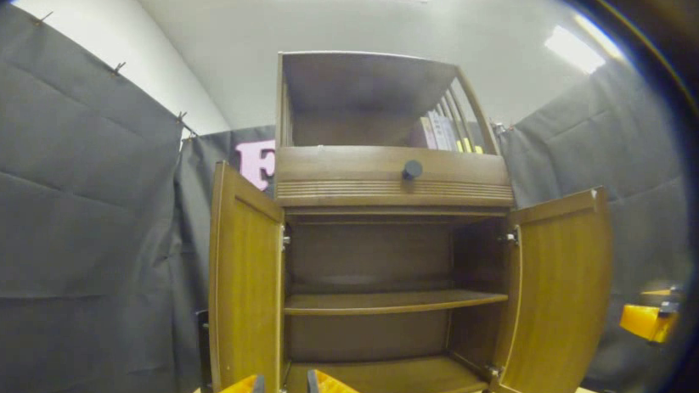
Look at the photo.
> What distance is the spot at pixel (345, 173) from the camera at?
30.8 cm.
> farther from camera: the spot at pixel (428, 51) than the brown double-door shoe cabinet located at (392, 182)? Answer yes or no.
Yes.
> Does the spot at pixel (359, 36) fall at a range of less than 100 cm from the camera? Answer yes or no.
Yes.
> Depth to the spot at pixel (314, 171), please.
30.0 cm.
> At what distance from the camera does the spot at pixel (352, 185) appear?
30.6 cm.
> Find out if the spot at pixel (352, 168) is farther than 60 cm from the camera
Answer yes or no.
No.
